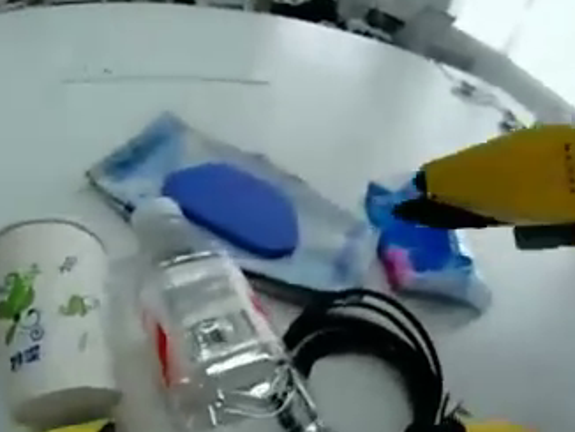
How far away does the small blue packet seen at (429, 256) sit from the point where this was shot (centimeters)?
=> Approx. 28.3 cm.
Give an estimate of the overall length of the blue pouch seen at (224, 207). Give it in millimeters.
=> Approx. 110 mm.
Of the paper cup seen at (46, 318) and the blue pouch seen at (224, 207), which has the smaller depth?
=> The paper cup.
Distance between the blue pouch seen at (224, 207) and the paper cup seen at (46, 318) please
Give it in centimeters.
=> Approx. 16.5 cm.
